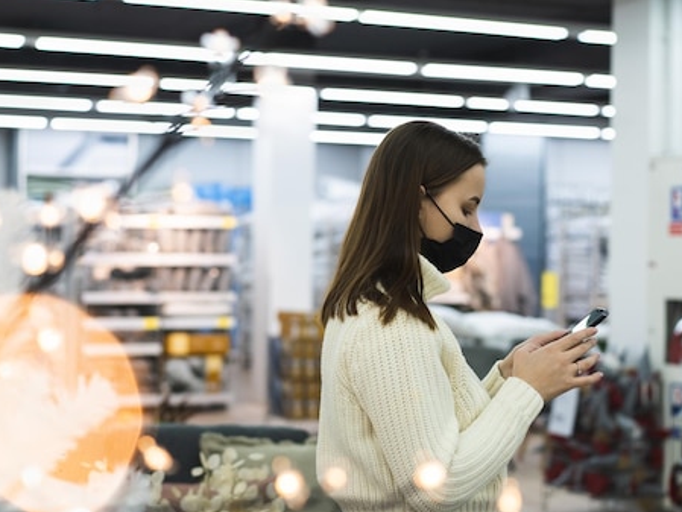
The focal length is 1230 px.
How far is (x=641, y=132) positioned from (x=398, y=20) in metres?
1.80

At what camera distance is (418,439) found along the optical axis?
150 centimetres

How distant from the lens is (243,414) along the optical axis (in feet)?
35.1

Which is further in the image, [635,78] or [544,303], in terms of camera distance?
[544,303]

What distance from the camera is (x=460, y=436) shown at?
154 centimetres

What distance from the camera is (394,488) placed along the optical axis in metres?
1.58

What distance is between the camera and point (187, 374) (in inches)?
416

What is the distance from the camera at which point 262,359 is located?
37.4ft

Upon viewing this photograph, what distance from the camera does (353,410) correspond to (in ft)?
5.20

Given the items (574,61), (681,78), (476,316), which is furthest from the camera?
(574,61)

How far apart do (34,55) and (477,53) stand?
4.36 metres

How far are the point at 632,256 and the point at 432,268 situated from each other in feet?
17.2

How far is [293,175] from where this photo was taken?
11.2m

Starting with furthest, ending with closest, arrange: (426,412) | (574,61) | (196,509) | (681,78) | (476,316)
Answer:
(574,61)
(476,316)
(681,78)
(196,509)
(426,412)

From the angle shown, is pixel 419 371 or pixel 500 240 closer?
pixel 419 371

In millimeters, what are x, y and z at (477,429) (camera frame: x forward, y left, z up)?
(1541, -172, -218)

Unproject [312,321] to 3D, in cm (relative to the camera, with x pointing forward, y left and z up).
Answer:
(1035, 24, -55)

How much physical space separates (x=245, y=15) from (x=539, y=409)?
827 cm

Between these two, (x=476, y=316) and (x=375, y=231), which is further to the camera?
(x=476, y=316)

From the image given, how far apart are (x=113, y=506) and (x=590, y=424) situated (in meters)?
5.23

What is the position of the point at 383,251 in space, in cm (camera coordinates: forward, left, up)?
(160, -6, 1)

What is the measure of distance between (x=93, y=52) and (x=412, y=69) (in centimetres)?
251

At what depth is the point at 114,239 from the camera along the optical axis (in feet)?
32.3
